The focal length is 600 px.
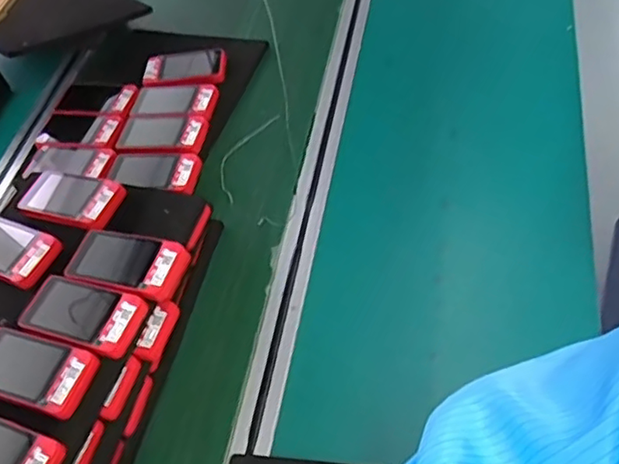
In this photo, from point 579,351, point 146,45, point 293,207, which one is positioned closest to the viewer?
point 579,351

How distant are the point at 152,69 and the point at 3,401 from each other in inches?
19.97

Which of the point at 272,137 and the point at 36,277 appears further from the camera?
the point at 272,137

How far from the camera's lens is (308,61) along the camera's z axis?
2.936 feet

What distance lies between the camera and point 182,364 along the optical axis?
2.040 ft

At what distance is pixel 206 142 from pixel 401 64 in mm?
317

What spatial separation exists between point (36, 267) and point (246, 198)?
248mm

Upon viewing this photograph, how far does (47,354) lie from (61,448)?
0.295 feet

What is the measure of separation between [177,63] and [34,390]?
1.704ft

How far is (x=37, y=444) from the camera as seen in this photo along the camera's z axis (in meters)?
0.510

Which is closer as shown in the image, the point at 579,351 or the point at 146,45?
the point at 579,351

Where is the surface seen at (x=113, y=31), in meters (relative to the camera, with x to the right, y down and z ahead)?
(-0.308, -0.314, 0.942)

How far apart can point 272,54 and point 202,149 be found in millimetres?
210

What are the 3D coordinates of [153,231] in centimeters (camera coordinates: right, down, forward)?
(-16.8, 0.0, 64.6)

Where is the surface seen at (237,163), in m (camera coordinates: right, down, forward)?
(-0.092, -0.087, 0.767)

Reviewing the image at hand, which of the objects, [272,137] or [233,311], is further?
[272,137]

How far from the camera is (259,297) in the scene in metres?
0.666

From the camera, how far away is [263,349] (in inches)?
24.68

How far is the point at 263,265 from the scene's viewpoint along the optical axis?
27.11 inches

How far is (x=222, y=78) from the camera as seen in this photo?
855 mm

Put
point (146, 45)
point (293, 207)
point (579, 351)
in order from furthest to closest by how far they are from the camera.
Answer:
1. point (146, 45)
2. point (293, 207)
3. point (579, 351)

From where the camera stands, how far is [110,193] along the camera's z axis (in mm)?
665

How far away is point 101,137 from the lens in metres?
0.802
